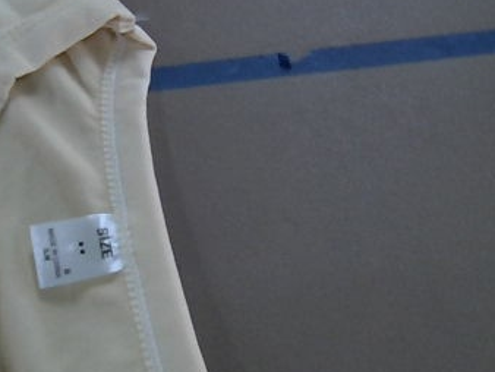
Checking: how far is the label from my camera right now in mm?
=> The photo places the label at a depth of 203 millimeters.
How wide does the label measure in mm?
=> The span of the label from edge to edge is 26 millimeters.
